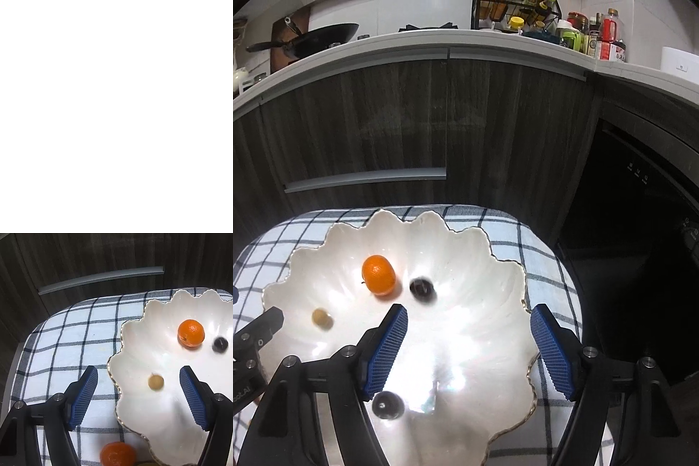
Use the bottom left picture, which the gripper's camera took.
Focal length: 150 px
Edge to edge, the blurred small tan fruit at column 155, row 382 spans 2.3 centimetres.
